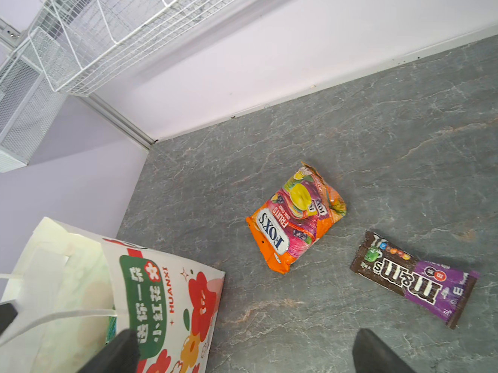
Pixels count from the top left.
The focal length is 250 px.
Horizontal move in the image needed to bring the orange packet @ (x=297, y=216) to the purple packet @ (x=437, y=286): right.
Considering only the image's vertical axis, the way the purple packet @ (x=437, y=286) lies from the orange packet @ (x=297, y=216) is down.
